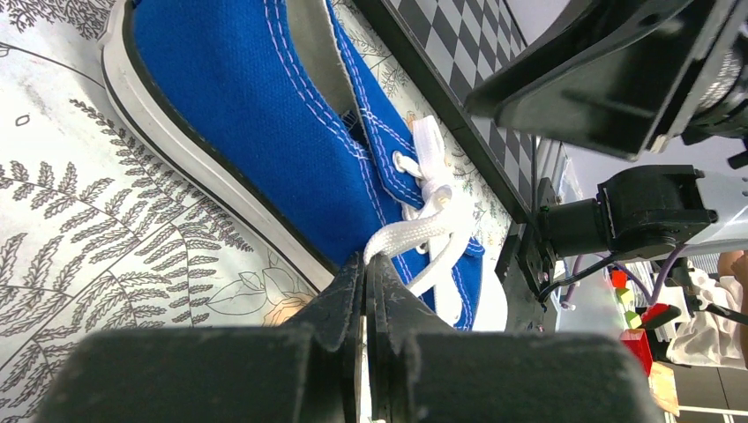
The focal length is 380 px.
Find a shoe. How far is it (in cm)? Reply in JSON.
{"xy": [245, 92], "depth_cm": 11.6}
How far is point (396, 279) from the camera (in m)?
0.112
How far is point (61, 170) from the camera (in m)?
0.114
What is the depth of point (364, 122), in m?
0.145
